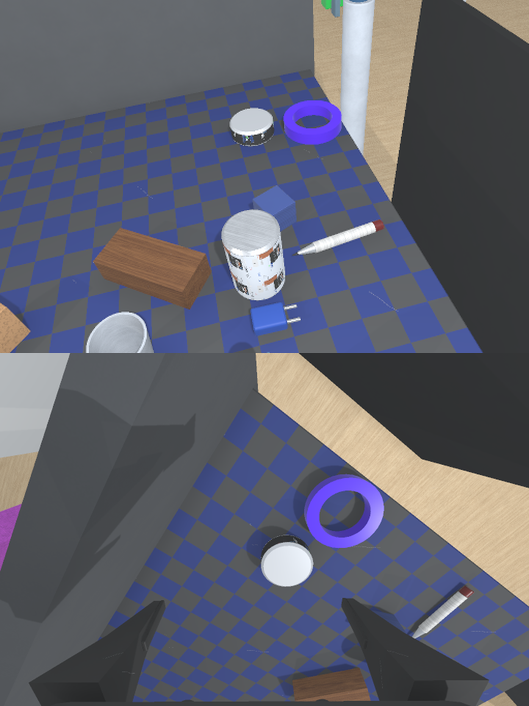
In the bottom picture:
lateral correction for the roll of tape ... right
the can side relative to gripper (left/right) ... right
gripper advance to level with the can (millimetres) ... 260
